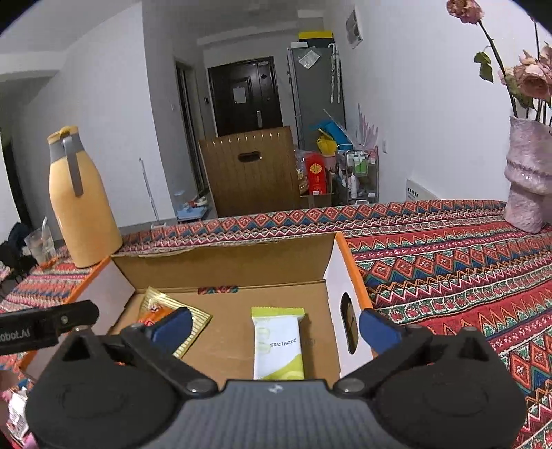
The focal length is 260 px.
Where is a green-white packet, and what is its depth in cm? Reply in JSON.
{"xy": [278, 345], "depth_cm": 22.2}
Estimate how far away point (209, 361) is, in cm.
23.9
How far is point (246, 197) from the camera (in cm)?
106.2
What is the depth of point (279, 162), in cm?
104.5
